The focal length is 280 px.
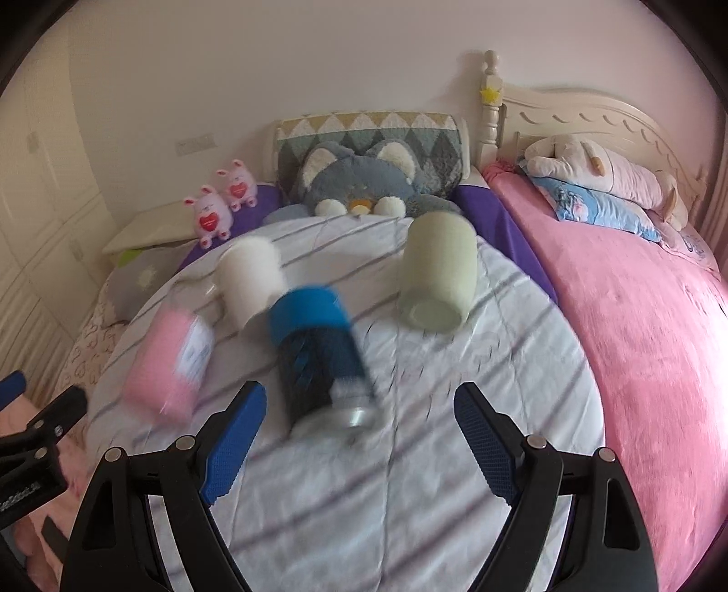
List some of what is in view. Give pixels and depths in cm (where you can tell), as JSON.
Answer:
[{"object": "pink blanket", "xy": [637, 319]}, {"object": "pink cup", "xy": [170, 364], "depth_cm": 18.1}, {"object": "table", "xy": [455, 433]}]

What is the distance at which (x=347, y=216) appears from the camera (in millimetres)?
417

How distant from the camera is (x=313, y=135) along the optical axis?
848 mm

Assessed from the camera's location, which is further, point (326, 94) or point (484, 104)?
point (326, 94)

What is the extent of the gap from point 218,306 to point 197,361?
65 mm

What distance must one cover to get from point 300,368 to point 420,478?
0.372 ft

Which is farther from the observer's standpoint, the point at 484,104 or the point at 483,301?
the point at 484,104

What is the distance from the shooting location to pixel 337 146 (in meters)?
0.808

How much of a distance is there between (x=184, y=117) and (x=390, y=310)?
1408 millimetres

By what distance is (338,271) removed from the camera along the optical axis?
0.325m

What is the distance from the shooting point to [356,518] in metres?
0.151

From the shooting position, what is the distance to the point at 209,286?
0.812 feet

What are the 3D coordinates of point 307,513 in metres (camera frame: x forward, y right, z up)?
(0.155, -0.035, -0.139)

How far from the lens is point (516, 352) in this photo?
0.759 feet

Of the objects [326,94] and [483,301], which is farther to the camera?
[326,94]

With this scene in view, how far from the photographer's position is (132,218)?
132.8cm

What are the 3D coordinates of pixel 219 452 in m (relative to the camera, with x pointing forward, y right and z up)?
(0.070, -0.042, -0.042)

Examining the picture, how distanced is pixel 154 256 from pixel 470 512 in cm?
123.5
